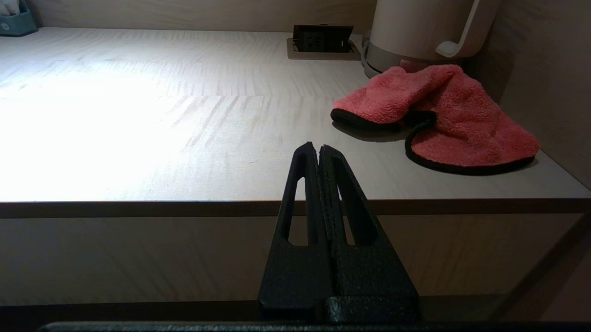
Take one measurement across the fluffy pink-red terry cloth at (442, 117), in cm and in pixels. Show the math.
Physical size ≈ 19.3 cm
Endpoints: (370, 80), (530, 162)
Size in the image = √((530 − 370)² + (162 − 80)²) = 180 px
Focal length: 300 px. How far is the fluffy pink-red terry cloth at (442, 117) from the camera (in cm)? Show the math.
Distance from the camera = focal length × physical size / size in the image = 300 × 19.3 / 180 = 32.2 cm
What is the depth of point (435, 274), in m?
0.33
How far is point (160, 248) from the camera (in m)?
0.28
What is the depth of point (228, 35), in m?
0.62
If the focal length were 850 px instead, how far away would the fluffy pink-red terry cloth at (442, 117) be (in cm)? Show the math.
Distance from the camera = focal length × physical size / size in the image = 850 × 19.3 / 180 = 91.1 cm
